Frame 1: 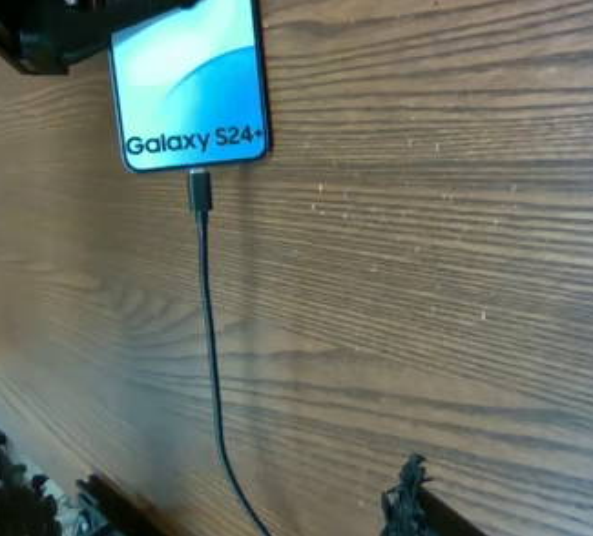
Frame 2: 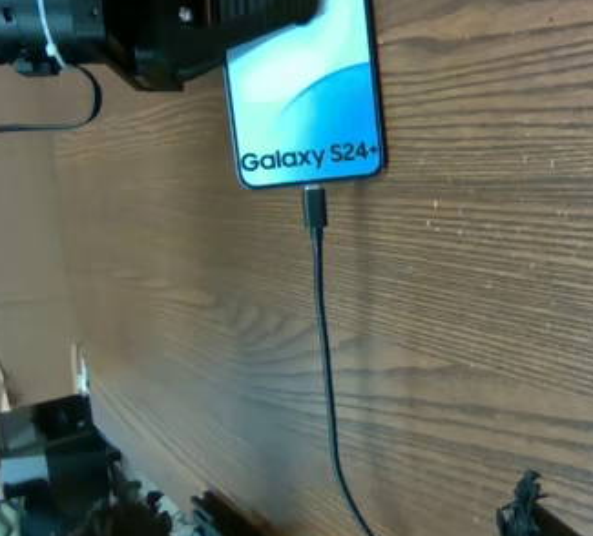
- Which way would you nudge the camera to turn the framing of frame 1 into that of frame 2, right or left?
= left
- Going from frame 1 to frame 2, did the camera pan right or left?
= left
